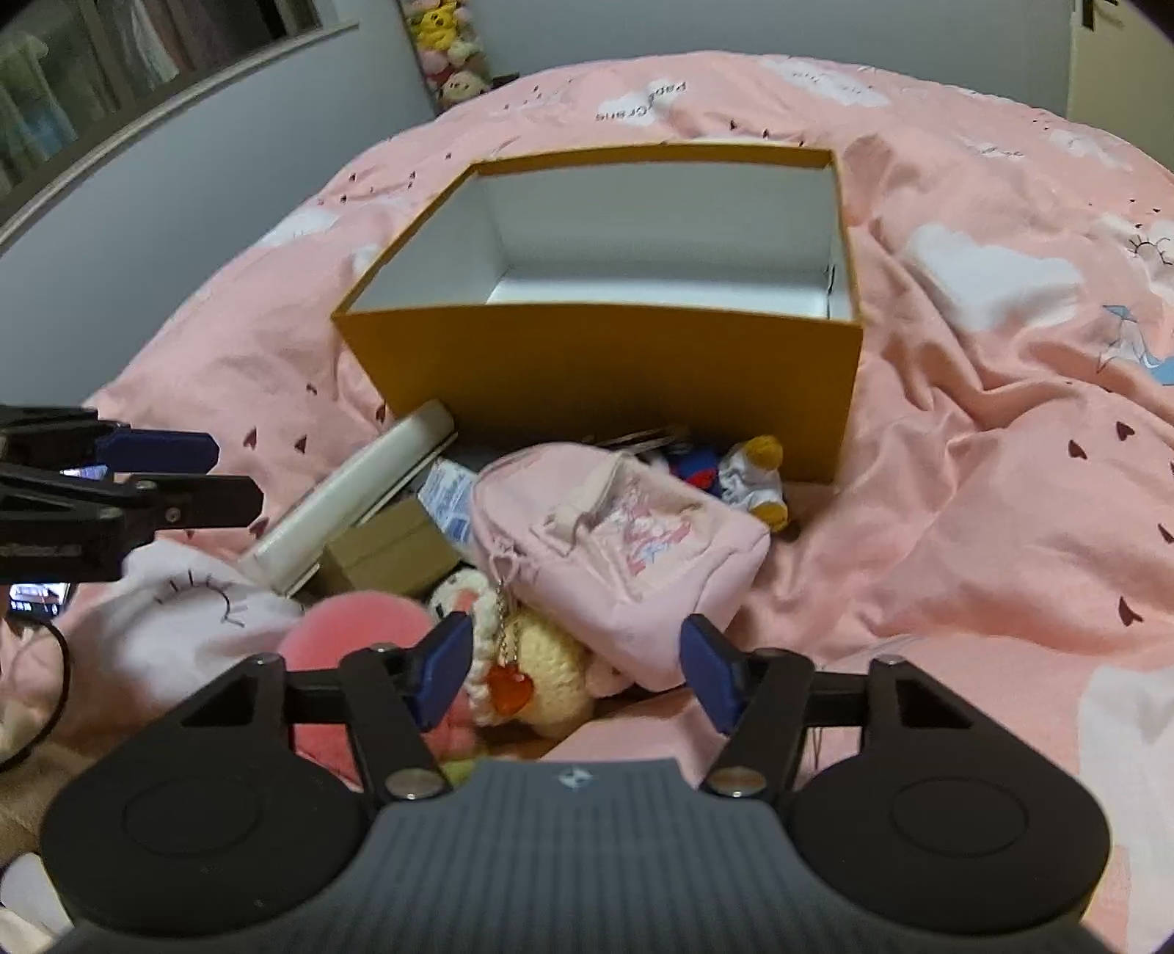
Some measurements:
Q: Where in the image do you see a flat white case, and how far from the camera (in mm)?
A: [353, 500], 300mm
Q: How far back from the lens is the crocheted cream doll (mm)?
A: 208mm.
Q: How far away does the soft pink mini backpack sit from the point where this was shot (mm)?
A: 209mm.
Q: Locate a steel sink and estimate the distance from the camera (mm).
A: Not found.
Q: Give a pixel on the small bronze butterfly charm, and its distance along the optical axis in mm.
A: Small bronze butterfly charm not found.
